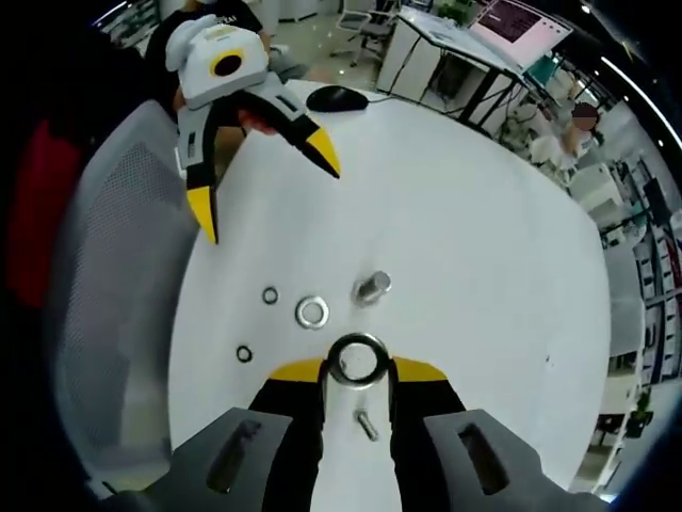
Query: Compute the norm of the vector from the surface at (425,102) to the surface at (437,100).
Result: about 190 mm
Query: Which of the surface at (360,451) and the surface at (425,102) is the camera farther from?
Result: the surface at (425,102)
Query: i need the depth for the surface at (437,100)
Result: about 1563 mm
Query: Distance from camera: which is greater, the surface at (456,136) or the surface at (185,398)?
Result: the surface at (456,136)
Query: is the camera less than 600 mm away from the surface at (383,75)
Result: no
